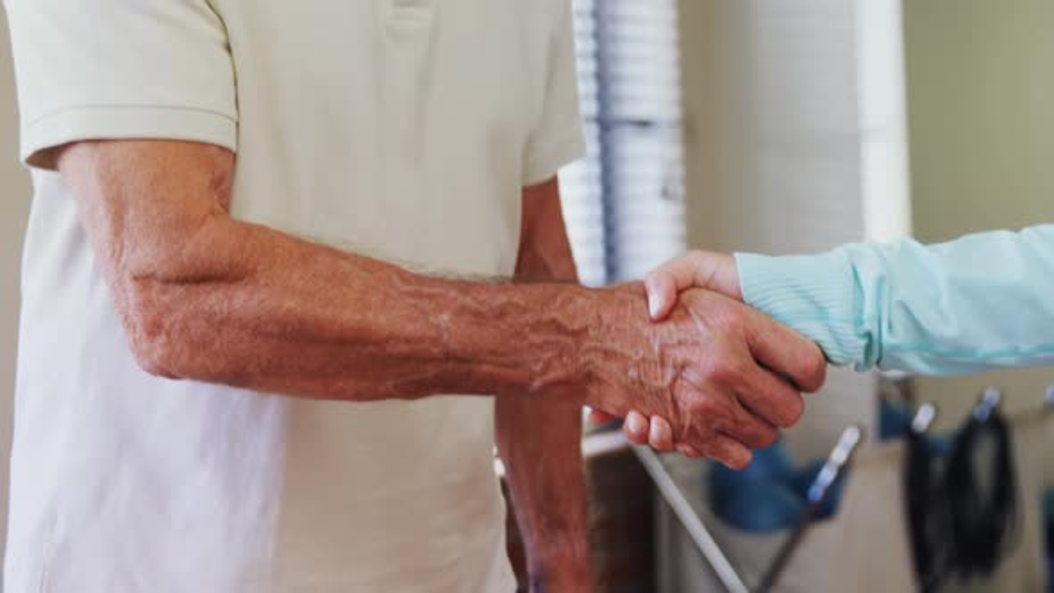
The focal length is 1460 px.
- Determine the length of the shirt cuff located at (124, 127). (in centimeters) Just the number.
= 17
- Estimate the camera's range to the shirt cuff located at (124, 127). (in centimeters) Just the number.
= 116
